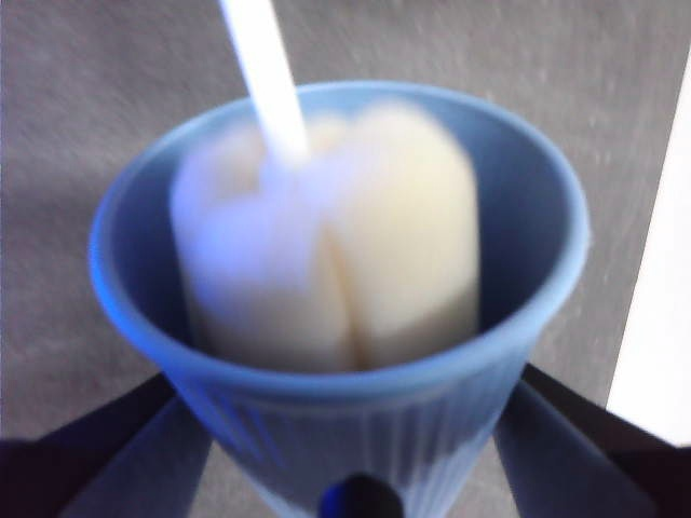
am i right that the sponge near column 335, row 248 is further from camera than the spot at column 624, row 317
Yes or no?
no
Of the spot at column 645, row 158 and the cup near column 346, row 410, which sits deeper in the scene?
I think the spot at column 645, row 158.
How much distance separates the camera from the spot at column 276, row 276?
The camera is 9 centimeters from the spot at column 276, row 276.
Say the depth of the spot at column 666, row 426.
About 66 centimeters.
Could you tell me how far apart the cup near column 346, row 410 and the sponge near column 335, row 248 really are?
Best guess: 4 centimeters.
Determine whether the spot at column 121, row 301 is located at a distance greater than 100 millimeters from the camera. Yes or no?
no
